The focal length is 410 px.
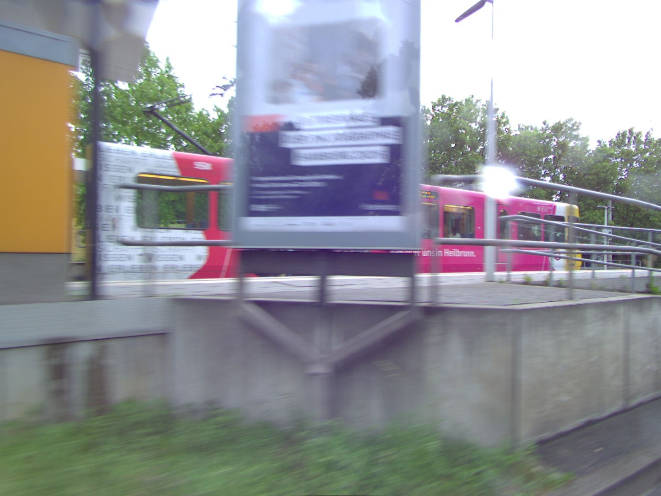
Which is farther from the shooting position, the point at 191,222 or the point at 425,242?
the point at 191,222

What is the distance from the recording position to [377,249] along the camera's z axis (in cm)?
276

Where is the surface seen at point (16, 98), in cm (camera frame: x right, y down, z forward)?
(-221, -101, 293)

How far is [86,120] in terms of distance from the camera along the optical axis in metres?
3.16

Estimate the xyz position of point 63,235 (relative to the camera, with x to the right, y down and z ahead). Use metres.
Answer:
(-1.98, -0.09, 3.07)

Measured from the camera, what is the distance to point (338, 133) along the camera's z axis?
2.79 m

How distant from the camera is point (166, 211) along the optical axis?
881cm

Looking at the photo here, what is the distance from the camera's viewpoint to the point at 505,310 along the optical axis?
2.71 meters

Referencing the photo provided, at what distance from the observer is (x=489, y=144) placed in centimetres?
565

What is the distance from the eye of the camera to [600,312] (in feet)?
10.7

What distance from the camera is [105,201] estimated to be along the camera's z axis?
327 cm

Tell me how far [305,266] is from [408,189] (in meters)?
0.87

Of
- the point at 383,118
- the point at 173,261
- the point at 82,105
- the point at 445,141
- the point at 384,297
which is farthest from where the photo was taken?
the point at 173,261

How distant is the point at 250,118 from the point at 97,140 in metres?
1.25

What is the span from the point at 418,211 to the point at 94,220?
2434mm

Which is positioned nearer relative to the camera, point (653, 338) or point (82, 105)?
point (82, 105)

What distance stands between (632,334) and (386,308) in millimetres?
2467

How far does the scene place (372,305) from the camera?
2.92 meters

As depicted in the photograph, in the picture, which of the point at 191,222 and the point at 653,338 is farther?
the point at 191,222

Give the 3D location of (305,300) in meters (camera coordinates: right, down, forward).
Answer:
(-0.19, 0.37, 3.03)

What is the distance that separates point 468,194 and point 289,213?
12078 millimetres

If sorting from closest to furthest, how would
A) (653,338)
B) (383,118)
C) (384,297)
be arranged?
1. (383,118)
2. (384,297)
3. (653,338)

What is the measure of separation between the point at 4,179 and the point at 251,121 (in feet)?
5.72
